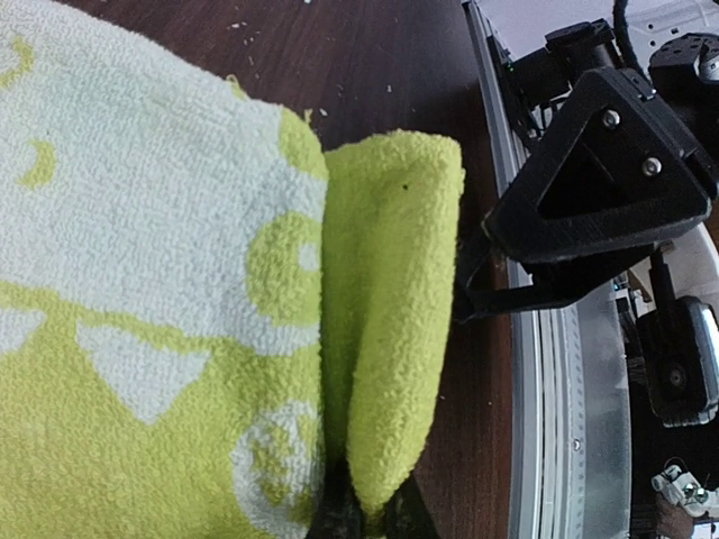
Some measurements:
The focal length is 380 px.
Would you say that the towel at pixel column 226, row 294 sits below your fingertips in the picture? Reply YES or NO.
NO.
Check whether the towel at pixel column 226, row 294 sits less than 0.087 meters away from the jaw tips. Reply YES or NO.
YES.
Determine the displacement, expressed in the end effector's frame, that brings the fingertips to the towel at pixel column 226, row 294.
Left 0.034 meters, then up 0.049 meters, then forward 0.011 meters.
